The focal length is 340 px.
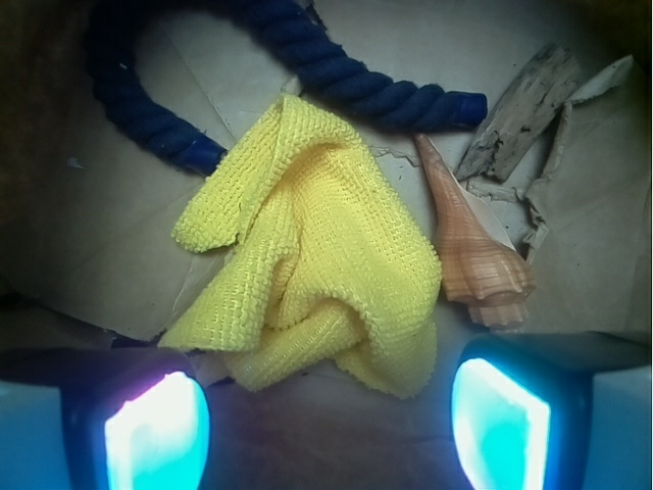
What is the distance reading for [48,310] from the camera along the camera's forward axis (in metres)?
0.127

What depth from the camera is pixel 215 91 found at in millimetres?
126

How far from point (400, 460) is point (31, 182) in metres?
0.177

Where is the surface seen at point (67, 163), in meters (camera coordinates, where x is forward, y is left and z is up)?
(0.126, 0.095, 0.034)

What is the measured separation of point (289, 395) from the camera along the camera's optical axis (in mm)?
124

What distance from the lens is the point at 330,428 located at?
123mm

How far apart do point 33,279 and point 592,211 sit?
0.222 m

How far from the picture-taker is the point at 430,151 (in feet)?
0.394

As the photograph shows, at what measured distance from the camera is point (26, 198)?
122 mm

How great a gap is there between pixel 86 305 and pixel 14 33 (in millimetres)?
103

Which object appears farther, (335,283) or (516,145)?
(516,145)

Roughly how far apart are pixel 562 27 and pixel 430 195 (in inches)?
3.48

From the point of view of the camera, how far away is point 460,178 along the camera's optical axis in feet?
0.404

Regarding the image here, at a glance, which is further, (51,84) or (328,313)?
(51,84)

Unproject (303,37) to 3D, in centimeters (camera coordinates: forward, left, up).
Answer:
(11.2, 0.2, 7.3)

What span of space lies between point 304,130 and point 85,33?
9.7 cm

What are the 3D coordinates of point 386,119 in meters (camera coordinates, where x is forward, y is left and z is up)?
(0.117, -0.027, 0.046)

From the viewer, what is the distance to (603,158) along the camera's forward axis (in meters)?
0.119

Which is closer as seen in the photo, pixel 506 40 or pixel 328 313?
pixel 328 313

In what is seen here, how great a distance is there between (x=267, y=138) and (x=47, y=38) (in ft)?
0.318

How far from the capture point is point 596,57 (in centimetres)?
11.9
